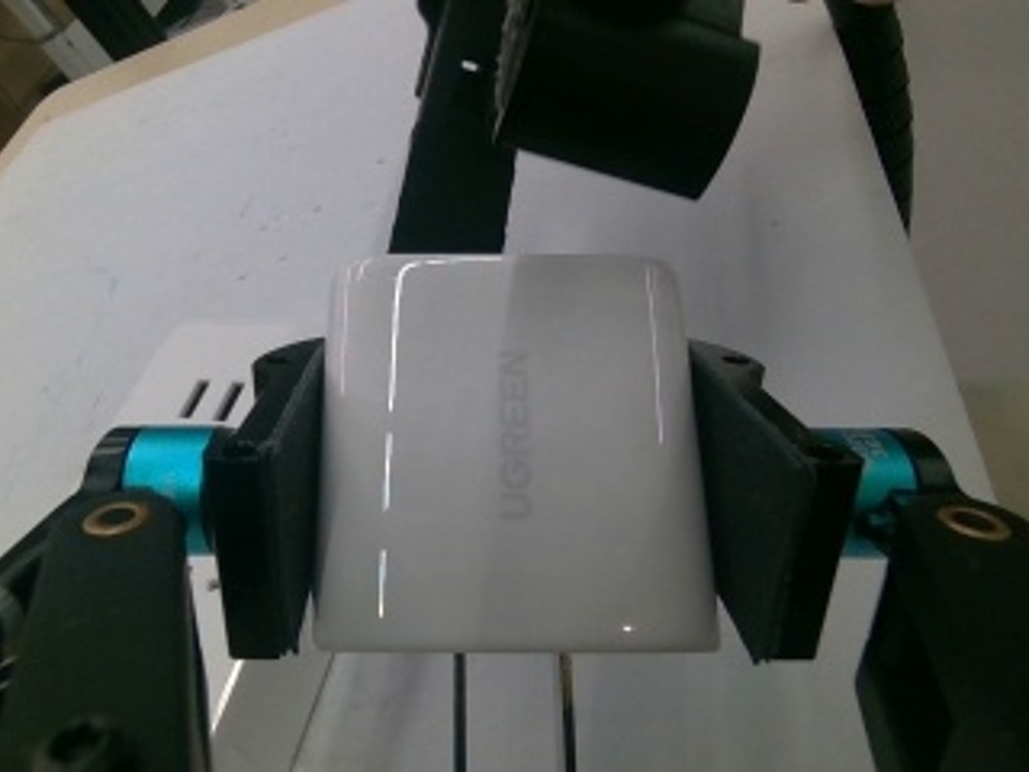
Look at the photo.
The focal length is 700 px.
Find the true width of the white charger block at (516, 522).
4.1 centimeters
how far is it the power strip at (194, 390) to the white charger block at (516, 522)
15.5 centimeters
The white charger block at (516, 522) or the power strip at (194, 390), farther from camera?
the power strip
